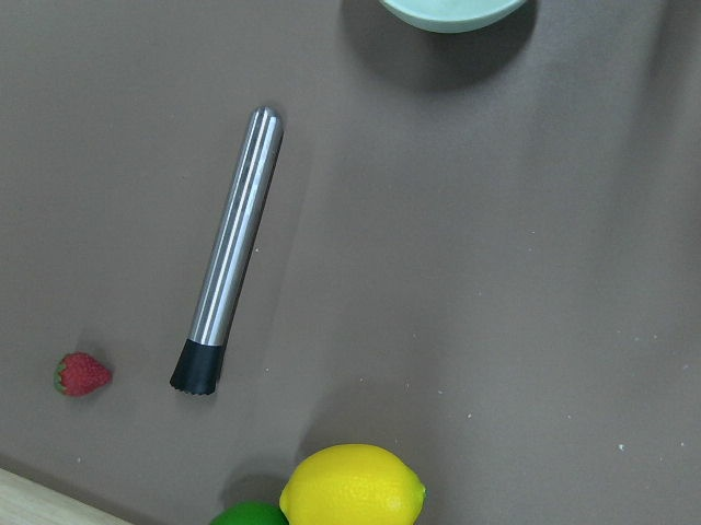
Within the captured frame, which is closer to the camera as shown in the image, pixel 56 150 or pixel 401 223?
pixel 401 223

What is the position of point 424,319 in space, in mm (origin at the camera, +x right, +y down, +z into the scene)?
(50, 41, 351)

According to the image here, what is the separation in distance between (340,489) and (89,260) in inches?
10.18

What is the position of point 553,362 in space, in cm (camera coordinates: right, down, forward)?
(13.4, 6.8, 33.6)

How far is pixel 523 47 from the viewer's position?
13.54 inches

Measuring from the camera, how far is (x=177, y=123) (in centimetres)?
38.5

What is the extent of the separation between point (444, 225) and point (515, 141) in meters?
0.074

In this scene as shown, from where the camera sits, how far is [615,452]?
328 millimetres

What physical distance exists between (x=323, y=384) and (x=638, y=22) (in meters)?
0.324

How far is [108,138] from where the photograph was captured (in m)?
0.396

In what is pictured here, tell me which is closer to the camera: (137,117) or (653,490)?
(653,490)

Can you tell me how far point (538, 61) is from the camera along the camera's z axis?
0.342m

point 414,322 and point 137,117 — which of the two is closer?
point 414,322

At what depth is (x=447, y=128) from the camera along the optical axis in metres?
0.351

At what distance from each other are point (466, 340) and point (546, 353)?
0.052 m

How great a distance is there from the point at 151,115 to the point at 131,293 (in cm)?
13.8

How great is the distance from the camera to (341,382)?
1.181ft

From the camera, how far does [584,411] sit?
1.090 ft

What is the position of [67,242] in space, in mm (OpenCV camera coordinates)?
(-225, -15, 400)

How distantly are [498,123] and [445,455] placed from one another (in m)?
0.231

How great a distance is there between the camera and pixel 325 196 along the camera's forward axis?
0.365 meters
